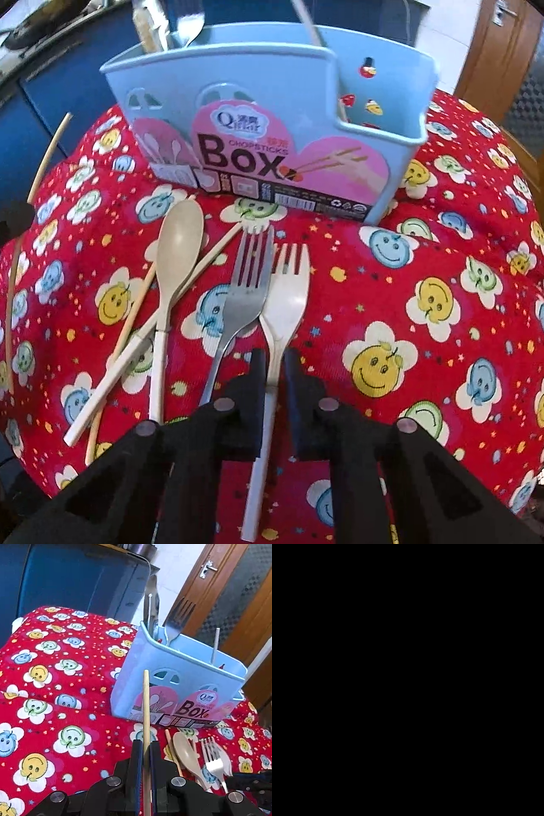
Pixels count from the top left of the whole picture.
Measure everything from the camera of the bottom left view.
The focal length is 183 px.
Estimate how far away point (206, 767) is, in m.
0.22
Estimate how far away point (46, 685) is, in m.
0.22
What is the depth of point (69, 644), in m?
0.29
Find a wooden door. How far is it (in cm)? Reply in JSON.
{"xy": [240, 578], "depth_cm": 111.8}
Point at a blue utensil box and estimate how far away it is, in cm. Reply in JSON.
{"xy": [181, 673], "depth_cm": 19.4}
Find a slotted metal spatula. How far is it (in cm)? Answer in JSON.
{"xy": [178, 614], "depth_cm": 20.3}
